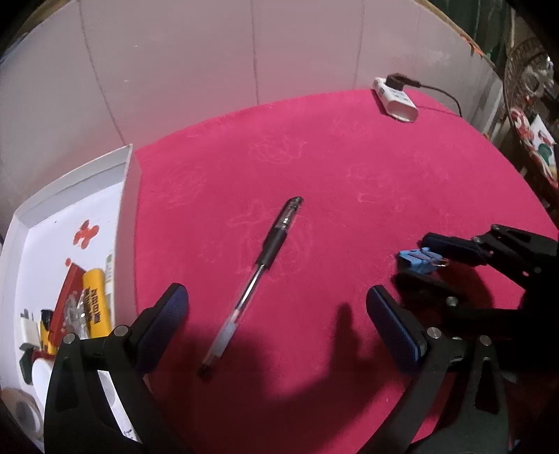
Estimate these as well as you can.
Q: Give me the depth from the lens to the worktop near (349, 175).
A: about 19.0 centimeters
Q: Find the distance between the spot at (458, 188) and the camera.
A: about 18.6 centimeters
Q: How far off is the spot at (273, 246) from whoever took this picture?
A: about 14.2 centimeters
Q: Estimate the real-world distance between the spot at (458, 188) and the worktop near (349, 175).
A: about 14.9 centimeters
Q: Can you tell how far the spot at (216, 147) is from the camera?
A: about 21.5 centimeters
